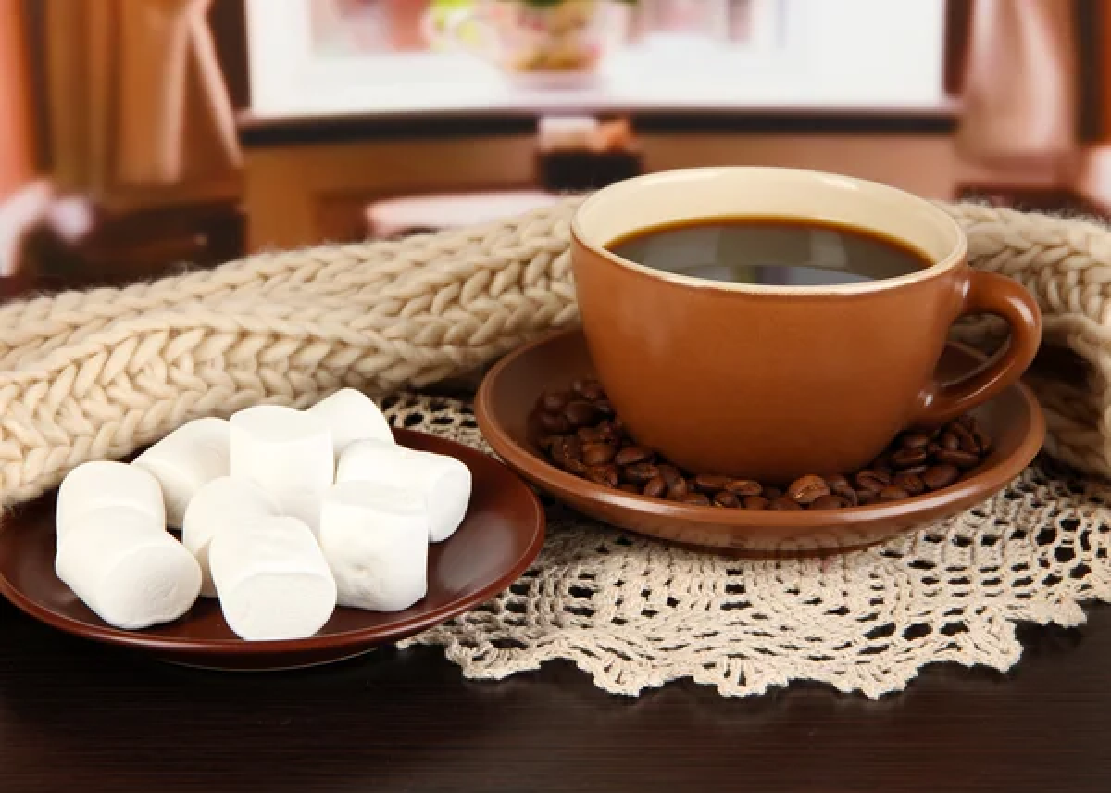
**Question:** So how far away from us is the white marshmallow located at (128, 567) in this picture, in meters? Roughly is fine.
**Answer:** 0.54 meters

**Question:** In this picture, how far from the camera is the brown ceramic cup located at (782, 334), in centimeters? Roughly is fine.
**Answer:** 59 centimeters

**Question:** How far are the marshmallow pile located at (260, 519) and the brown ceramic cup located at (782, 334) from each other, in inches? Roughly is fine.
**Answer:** 6 inches

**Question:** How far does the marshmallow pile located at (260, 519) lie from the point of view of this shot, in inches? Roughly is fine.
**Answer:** 22 inches

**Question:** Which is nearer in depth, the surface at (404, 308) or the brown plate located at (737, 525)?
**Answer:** The brown plate located at (737, 525)

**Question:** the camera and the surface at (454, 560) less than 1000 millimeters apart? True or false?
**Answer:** True

